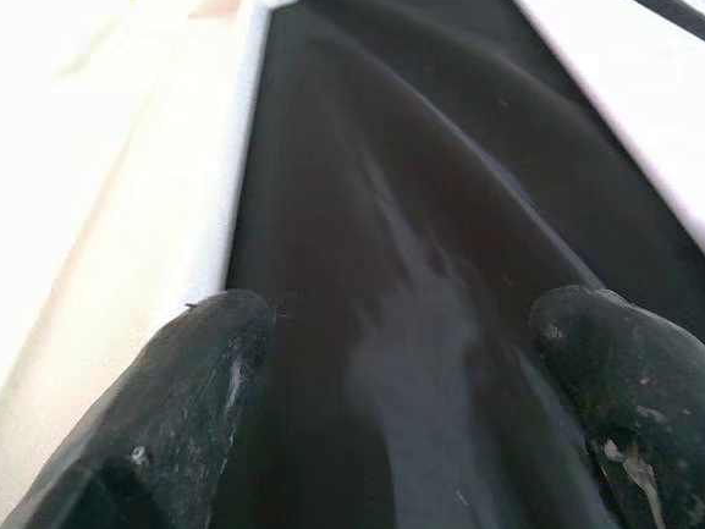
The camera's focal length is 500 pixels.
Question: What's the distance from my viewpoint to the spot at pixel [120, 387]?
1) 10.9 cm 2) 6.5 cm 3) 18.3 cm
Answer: 2)

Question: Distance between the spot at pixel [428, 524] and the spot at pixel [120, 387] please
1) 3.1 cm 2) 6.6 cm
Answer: 2)

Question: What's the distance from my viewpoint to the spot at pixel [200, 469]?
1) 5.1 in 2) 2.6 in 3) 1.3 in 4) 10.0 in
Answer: 2)

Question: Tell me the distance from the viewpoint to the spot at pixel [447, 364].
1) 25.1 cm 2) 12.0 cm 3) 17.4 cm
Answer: 2)

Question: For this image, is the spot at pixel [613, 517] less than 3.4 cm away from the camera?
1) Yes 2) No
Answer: 2)

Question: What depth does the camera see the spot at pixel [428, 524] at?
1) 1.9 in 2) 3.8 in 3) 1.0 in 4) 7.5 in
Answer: 2)

